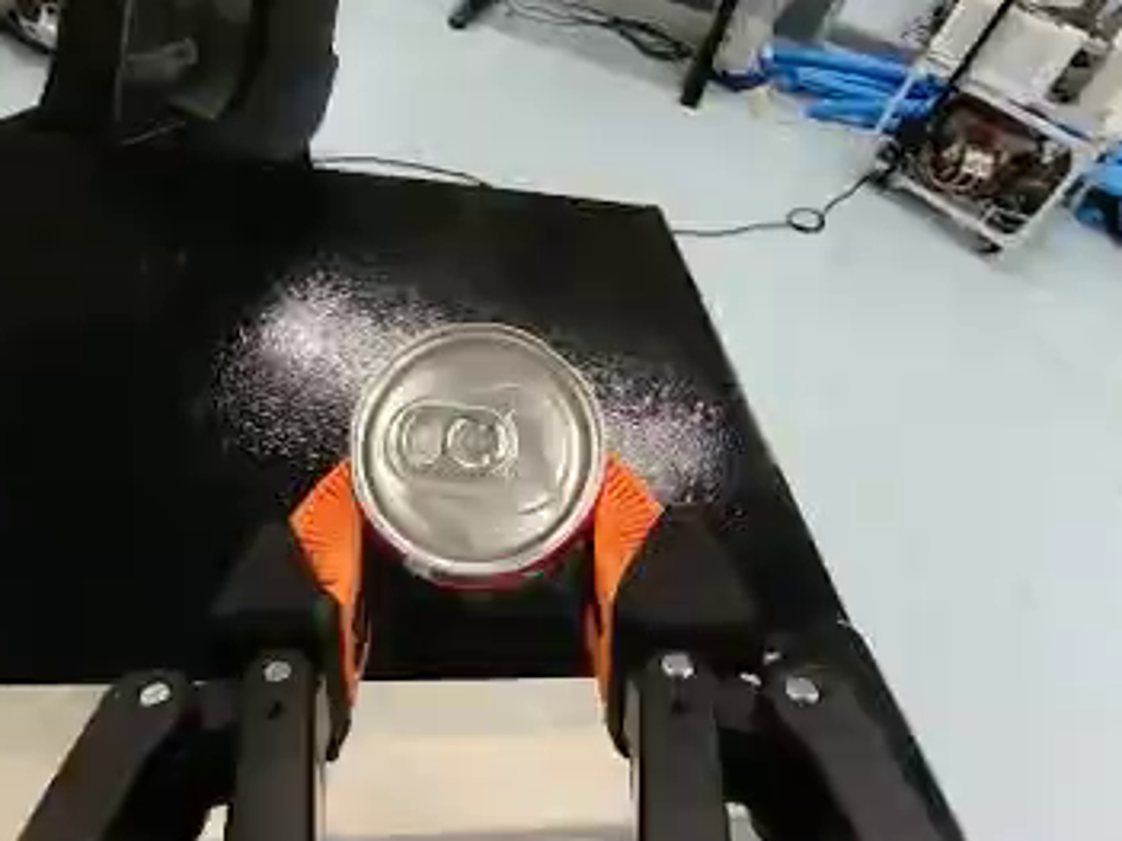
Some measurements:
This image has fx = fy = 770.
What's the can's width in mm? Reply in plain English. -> Around 57 mm across.
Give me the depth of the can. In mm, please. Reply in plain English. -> The camera is 175 mm from the can.
